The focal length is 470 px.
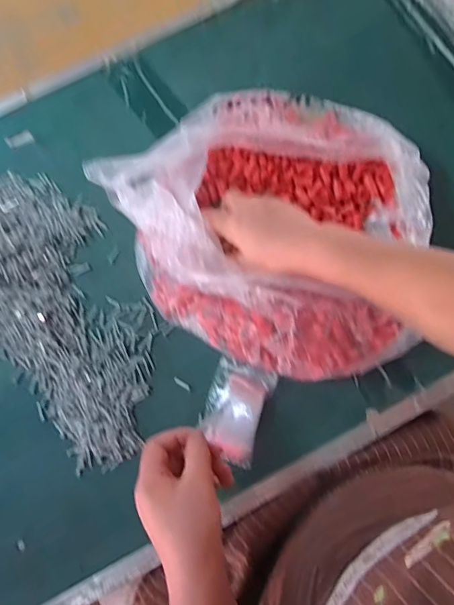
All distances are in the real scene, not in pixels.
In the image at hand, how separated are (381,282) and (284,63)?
15.43 inches

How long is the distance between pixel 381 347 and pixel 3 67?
70.01 inches

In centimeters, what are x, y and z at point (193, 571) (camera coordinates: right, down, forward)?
(-2.5, 20.3, 35.6)

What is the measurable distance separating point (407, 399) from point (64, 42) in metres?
1.776

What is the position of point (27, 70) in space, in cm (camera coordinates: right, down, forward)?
(-72.9, -84.6, 171.8)

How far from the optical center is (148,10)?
1.708 metres

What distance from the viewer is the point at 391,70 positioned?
614 millimetres

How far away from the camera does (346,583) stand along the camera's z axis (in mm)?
333

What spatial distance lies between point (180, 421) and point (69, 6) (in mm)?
1738

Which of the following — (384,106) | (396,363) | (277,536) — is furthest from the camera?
(384,106)

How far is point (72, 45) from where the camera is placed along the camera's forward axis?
1726 mm

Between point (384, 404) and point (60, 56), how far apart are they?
68.95 inches

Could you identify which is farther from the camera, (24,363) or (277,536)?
(24,363)

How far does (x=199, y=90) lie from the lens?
0.634 metres

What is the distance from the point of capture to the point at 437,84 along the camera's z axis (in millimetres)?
610

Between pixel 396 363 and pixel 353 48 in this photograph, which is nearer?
pixel 396 363

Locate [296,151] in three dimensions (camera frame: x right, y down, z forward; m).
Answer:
(0.077, -0.167, 0.521)

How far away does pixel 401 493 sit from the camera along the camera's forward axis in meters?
0.416

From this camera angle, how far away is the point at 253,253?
48.0cm

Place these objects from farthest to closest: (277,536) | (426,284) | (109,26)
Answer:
1. (109,26)
2. (277,536)
3. (426,284)

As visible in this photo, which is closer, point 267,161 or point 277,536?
point 277,536

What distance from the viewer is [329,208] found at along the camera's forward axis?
555 mm

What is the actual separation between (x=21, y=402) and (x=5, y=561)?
16.2 cm
